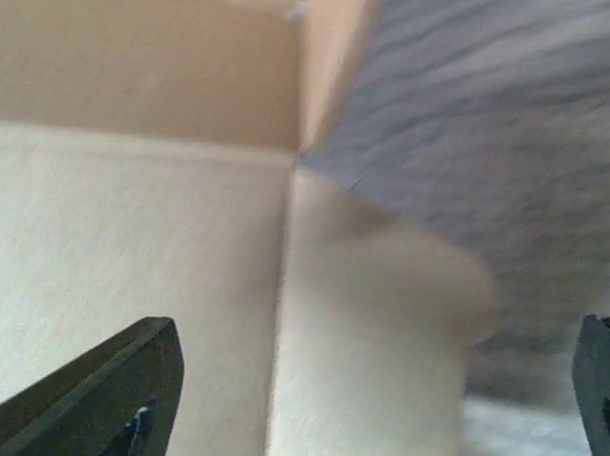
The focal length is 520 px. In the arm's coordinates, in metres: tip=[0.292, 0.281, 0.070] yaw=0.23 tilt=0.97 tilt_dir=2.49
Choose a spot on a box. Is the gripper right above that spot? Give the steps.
Box: at (160, 2)
Going straight down, the gripper lands at: (528, 333)
Offset right in the picture ≈ -0.053 m
Offset up in the picture ≈ 0.083 m
Picture right, in the arm's axes = (cos(yaw), sin(yaw)) = (cos(0.23), sin(0.23)) = (0.974, 0.228)
Picture up, in the arm's axes = (-sin(yaw), cos(yaw)) = (-0.228, 0.974)
Move = offset right × picture right + offset up × picture up = -0.053 × (0.974, 0.228) + 0.083 × (-0.228, 0.974) = (-0.071, 0.069) m
Target = tip + move = (0.292, 0.281) + (-0.071, 0.069) = (0.221, 0.350) m
Distance to move = √((-0.071)² + 0.069²) = 0.099 m
Lined up (within 0.02 m)? 0.099 ≥ 0.02, so no
